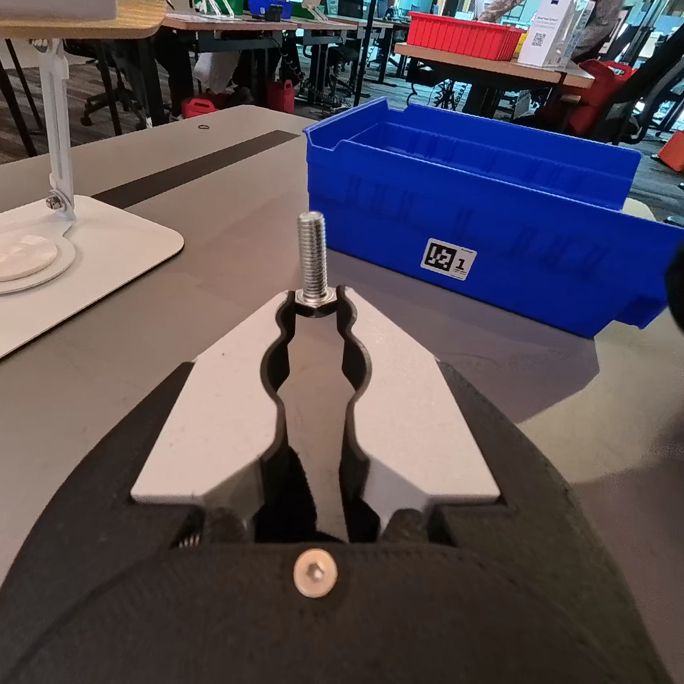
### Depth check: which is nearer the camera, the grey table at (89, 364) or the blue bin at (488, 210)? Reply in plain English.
Of the two, the grey table at (89, 364) and the blue bin at (488, 210), the one nearest the camera is the grey table.

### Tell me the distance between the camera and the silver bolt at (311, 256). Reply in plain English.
The silver bolt at (311, 256) sits 12.5 cm from the camera.

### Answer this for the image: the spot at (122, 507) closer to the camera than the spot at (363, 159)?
yes

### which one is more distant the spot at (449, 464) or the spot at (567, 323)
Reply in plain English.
Between the spot at (567, 323) and the spot at (449, 464), the one that lies farther from the camera is the spot at (567, 323).

